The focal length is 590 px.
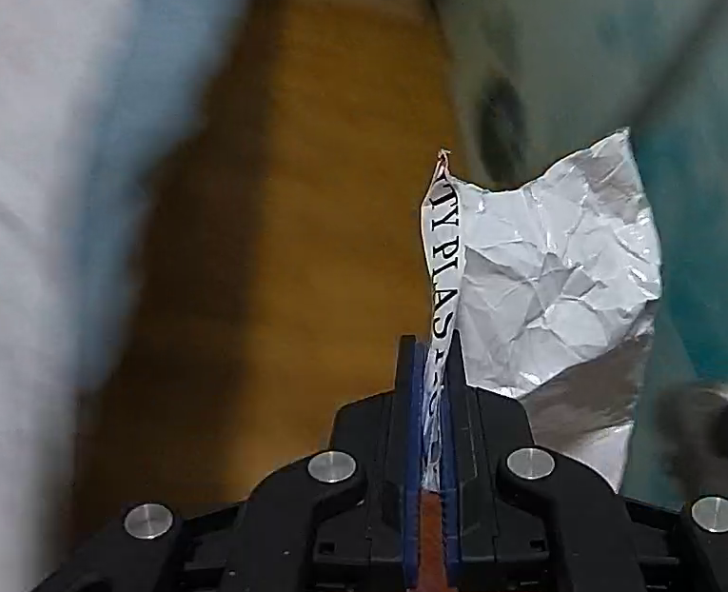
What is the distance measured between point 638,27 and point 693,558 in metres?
0.927

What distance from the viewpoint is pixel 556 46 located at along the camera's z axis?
0.994 meters

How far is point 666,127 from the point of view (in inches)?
28.63

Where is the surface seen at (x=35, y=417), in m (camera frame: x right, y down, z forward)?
(-0.169, 0.067, 0.263)

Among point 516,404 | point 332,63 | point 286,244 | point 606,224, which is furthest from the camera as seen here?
point 332,63

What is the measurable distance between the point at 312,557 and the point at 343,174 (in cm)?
113.6

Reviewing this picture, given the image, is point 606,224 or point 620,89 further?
point 620,89

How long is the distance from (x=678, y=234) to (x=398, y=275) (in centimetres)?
51.2

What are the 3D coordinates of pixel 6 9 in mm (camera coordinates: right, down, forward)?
(-369, -265, 455)

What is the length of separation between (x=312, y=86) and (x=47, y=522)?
123.0 centimetres

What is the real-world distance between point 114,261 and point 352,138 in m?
0.950

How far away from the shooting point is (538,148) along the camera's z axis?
1.014 metres

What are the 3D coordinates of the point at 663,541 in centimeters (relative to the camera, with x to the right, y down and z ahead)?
(4.2, 3.7, 7.2)

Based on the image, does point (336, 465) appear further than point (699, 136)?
No

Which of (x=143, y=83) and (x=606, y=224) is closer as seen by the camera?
(x=606, y=224)

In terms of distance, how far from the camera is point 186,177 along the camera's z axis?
103.8 cm

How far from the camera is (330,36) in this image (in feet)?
4.829

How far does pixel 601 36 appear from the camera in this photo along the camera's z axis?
0.868 meters

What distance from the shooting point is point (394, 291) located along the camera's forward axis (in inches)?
41.05

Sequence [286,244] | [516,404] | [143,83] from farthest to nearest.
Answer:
[286,244]
[143,83]
[516,404]

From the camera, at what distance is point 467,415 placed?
0.326 ft

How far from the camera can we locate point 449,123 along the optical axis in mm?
1398

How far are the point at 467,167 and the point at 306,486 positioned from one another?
1.278 m
